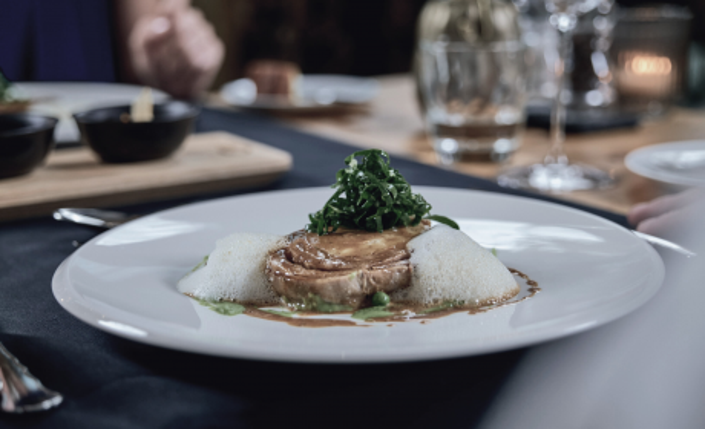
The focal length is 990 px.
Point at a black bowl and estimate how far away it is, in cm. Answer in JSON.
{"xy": [137, 134], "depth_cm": 70.4}
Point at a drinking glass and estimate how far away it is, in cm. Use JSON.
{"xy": [472, 98], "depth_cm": 79.6}
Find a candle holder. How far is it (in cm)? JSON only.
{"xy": [652, 57], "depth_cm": 92.5}
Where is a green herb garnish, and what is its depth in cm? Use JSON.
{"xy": [371, 198], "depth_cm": 50.2}
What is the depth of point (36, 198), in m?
0.63
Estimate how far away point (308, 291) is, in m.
0.47
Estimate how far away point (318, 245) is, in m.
0.49
